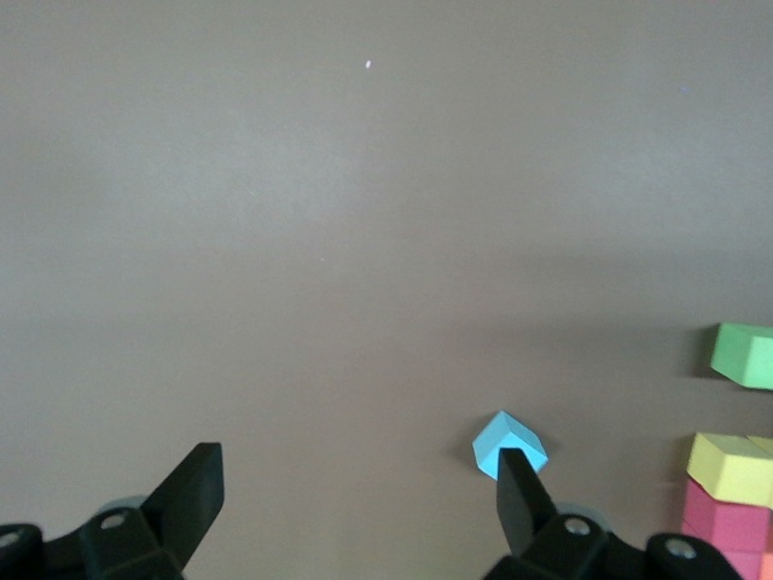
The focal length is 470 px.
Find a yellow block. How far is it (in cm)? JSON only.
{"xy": [731, 465], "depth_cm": 54.3}
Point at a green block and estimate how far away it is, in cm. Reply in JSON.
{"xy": [742, 357], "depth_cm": 52.7}
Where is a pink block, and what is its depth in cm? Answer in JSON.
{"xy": [731, 526], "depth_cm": 55.8}
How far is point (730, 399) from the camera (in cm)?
59.1
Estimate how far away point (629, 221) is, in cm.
55.8
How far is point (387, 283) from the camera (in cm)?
58.9
